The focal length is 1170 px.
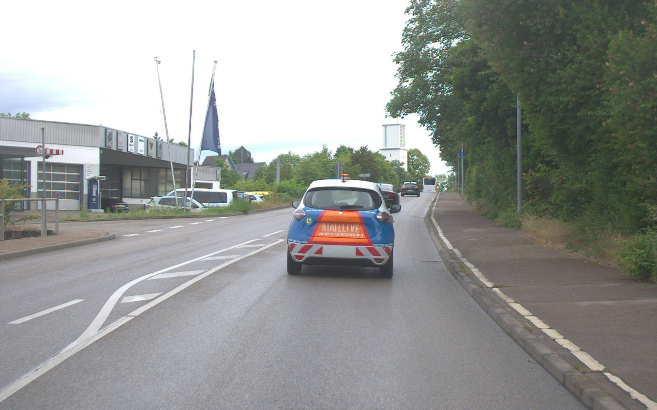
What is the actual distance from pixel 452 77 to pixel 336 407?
41.1 m

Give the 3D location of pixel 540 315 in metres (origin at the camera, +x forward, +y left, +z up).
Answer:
(12.86, -2.35, -1.25)

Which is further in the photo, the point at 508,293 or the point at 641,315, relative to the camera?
the point at 508,293

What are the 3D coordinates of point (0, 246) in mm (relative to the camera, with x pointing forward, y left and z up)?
(23005, 6399, -886)

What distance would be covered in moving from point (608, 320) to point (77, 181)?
6534 centimetres

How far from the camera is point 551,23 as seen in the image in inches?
852

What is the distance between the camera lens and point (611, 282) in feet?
53.1

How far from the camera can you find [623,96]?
2065cm

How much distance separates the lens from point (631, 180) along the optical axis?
2114 cm

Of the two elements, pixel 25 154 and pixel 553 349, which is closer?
pixel 553 349

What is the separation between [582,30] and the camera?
21.4m

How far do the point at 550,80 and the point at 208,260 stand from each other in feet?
24.8

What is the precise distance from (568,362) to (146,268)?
1079 cm

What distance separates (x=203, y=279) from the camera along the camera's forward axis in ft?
56.6

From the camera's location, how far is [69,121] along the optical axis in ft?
243

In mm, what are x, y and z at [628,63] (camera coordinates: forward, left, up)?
(19023, -4906, 2225)

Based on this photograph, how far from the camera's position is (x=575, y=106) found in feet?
71.9

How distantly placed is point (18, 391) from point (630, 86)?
12572mm

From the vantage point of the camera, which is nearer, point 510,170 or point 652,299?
point 652,299

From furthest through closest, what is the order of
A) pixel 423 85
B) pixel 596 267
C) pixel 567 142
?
pixel 423 85, pixel 567 142, pixel 596 267

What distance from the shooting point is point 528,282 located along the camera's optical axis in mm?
16752

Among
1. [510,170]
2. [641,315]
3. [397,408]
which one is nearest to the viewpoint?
[397,408]

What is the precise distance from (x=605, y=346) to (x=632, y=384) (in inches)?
77.1
